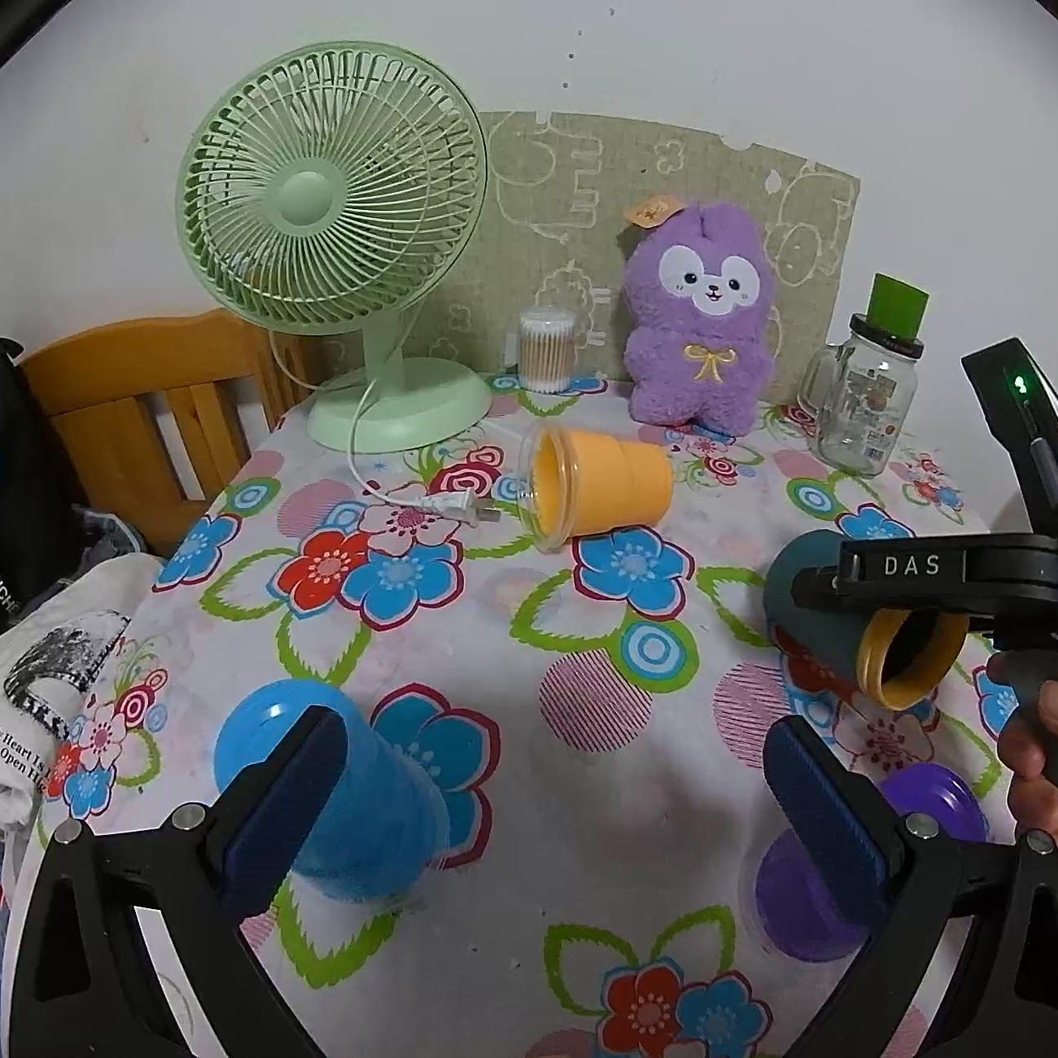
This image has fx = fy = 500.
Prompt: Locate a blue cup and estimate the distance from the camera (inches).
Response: (x=361, y=815), 5 in

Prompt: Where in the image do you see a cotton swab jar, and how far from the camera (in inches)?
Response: (x=546, y=351), 18 in

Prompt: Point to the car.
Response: The camera can't see the car from here.

